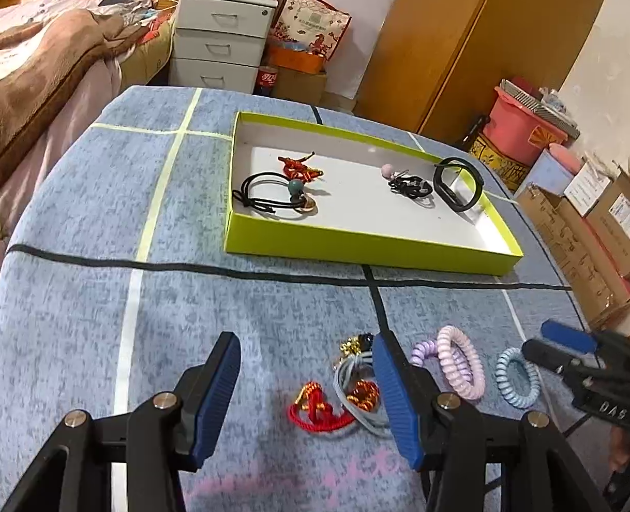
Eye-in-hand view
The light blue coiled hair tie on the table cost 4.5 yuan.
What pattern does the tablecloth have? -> It has dark and pale lines crossing over a mottled blue-grey background.
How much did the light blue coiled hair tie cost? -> 4.5 yuan
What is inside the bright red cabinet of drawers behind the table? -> The drawer cabinet is pale grey, not red, and its drawers are closed.
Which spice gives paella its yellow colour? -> Saffron
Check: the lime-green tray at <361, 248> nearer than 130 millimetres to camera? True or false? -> false
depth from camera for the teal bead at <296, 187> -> 254 millimetres
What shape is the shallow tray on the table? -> Rectangular
